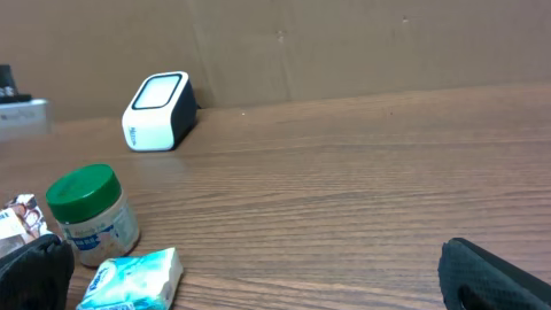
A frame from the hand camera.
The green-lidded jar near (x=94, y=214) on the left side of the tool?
yes
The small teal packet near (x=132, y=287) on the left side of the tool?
yes
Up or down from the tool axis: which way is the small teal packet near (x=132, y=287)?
down
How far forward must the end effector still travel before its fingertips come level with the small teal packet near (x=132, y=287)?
14.5 cm
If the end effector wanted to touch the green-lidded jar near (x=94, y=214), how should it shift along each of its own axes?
left by 16.0 cm, then down by 15.5 cm, then forward by 20.7 cm
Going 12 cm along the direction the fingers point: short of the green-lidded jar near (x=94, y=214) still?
yes
